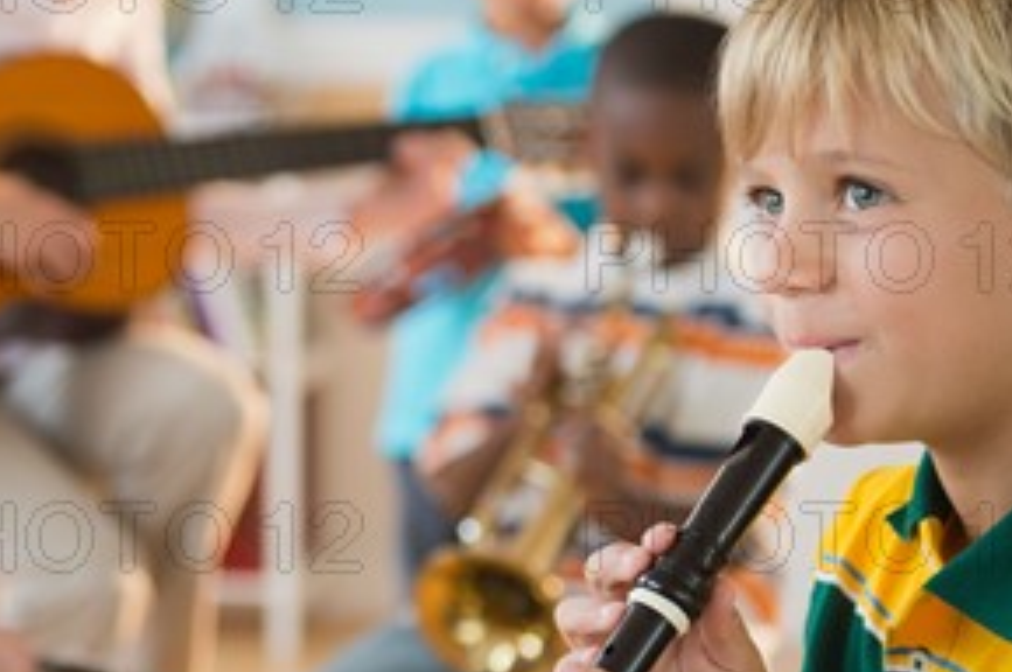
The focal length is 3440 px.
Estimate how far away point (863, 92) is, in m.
2.13
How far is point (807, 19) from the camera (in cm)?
214.6
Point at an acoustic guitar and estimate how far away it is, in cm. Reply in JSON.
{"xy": [85, 169], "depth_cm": 352.6}
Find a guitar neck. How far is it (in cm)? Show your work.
Location: (232, 155)
Edge pixels: (71, 176), (481, 124)
Size in the image = √((481 − 71)² + (176 − 124)²) = 413 px
Physical size ≈ 42.6 cm
Distance = focal length × physical size ÷ size in the image = 3440 × 42.6 ÷ 413 = 354.8 cm
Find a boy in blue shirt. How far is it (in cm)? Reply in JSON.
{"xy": [488, 68], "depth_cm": 379.0}
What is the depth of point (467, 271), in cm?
343.1
